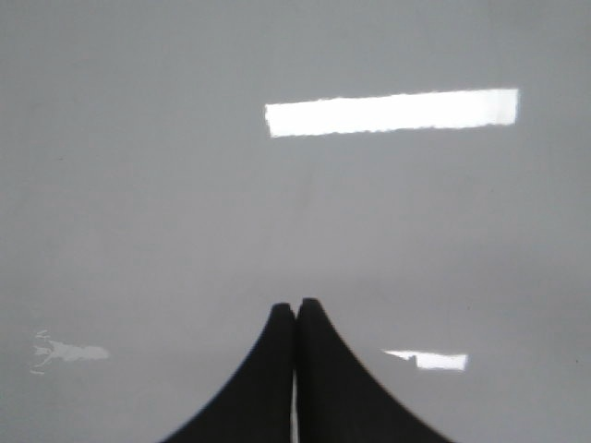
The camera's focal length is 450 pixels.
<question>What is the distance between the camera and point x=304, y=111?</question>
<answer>37.7 centimetres</answer>
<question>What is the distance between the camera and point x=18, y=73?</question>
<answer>42.1 centimetres</answer>
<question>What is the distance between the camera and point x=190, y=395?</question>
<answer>34.5 centimetres</answer>
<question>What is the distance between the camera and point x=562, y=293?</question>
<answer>32.6 centimetres</answer>
